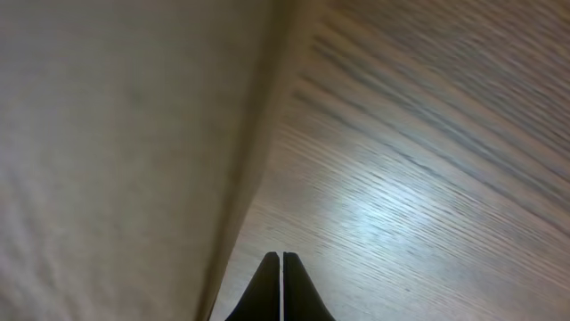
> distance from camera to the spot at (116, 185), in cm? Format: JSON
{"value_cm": 17.3}
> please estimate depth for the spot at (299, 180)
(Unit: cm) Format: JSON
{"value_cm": 15.3}
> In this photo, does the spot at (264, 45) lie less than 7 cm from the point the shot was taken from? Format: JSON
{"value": false}
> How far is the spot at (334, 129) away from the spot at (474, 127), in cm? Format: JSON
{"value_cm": 6.0}
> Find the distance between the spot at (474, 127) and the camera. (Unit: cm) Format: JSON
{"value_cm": 12.5}
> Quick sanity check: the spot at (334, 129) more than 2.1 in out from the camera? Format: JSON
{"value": true}
